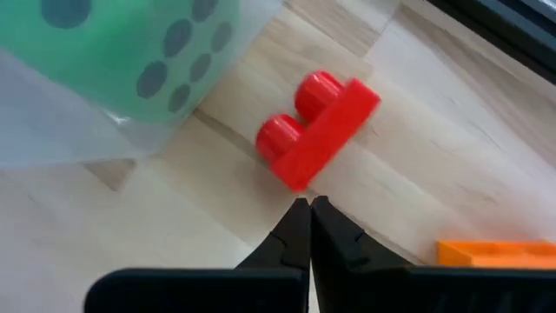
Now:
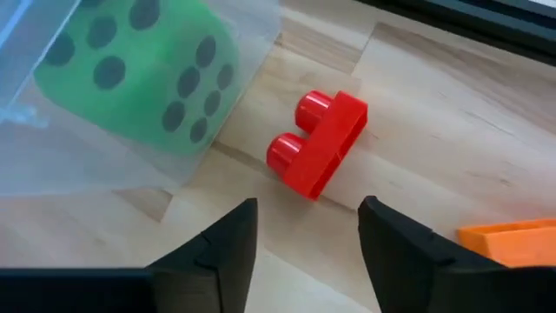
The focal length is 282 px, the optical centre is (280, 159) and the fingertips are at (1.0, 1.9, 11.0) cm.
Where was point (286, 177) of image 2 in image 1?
[275, 165]
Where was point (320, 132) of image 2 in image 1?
[323, 122]
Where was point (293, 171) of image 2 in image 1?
[285, 160]
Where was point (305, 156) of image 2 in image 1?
[301, 145]
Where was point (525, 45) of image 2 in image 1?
[536, 58]
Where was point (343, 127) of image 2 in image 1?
[349, 120]
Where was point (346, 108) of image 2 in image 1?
[358, 100]
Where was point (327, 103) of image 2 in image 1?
[337, 89]
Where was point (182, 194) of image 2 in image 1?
[149, 164]
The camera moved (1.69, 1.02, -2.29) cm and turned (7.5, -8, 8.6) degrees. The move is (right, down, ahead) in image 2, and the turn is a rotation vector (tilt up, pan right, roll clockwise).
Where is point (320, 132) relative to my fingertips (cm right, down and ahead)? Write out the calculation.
Same point in image 1: (323, 122)
Lens distortion: small
With the camera's turn undone = (323, 122) rotated by (-7.5, 8, -8.6) degrees = (360, 149)
Shift in x = 360 - 320 = 40 px
Pixels from centre = 360 - 280 = 80 px
Depth = (focal length * move right - pixels from centre * move ahead) / shift = (282 * 1.69 - 80 * (-2.29)) / 40 = (476.58 - (-183.2)) / 40 = 659.78 / 40 = 16.5 cm
Right of the camera = (x - centre x) * depth / focal length = (320 - 280) * 16.5 / 282 = 2.3 cm
Down from the camera = (y - centre y) * depth / focal length = (132 - 159) * 16.5 / 282 = -1.6 cm
Offset = (right, down, depth) - fingertips = (2.3, -1.6, 16.5) - (1.0, 1.9, 11.0) = (1.3, -3.5, 5.5) cm
If I closed now, would that point be between the fingertips? no
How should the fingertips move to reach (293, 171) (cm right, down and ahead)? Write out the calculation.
Same point in image 1: (285, 160)
Lens distortion: small
With the camera's turn undone = (285, 160) rotated by (-7.5, 8, -8.6) degrees = (328, 194)
Shift in x = 328 - 293 = 35 px
Pixels from centre = 328 - 280 = 48 px
Depth = (focal length * move right - pixels from centre * move ahead) / shift = (282 * 1.69 - 48 * (-2.29)) / 35 = (476.58 - (-109.92)) / 35 = 586.5 / 35 = 16.8 cm
Right of the camera = (x - centre x) * depth / focal length = (293 - 280) * 16.8 / 282 = 0.8 cm
Down from the camera = (y - centre y) * depth / focal length = (171 - 159) * 16.8 / 282 = 0.7 cm
Offset = (right, down, depth) - fingertips = (0.8, 0.7, 16.8) - (1.0, 1.9, 11.0) = (-0.2, -1.2, 5.8) cm
If I closed now, would that point be between the fingertips? no
